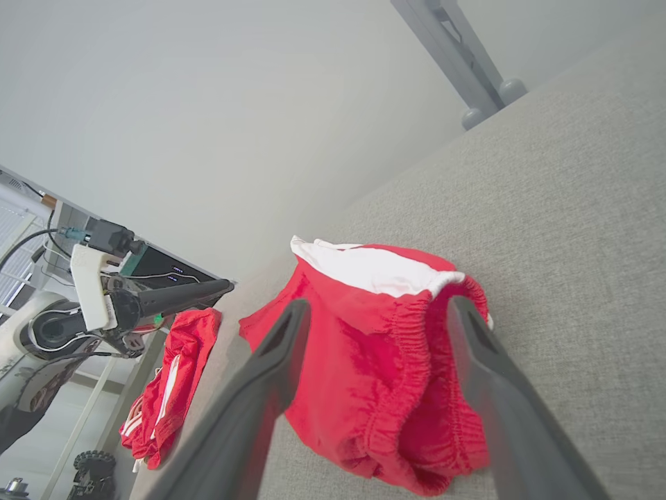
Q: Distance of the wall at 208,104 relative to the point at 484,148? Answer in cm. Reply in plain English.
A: roughly 57.0 cm
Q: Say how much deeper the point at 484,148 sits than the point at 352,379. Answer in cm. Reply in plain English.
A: It's 12.3 cm farther away.
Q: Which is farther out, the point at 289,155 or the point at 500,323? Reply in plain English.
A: The point at 289,155 lies farther out.
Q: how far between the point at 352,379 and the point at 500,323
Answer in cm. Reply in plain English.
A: Best guess: 8.6 cm.
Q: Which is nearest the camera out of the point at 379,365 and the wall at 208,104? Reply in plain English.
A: Closer: the point at 379,365
